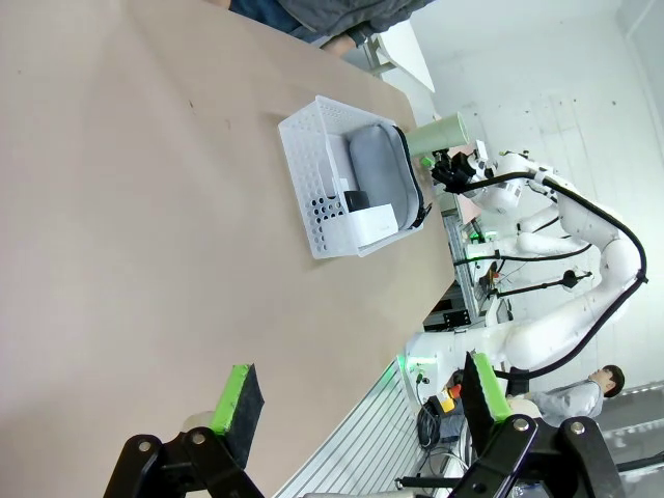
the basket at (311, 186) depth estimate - 47.9 cm
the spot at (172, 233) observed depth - 32.4 cm
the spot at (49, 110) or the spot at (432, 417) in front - the spot at (49, 110)
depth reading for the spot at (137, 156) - 30.1 cm
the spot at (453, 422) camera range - 105.7 cm
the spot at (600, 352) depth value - 252.2 cm
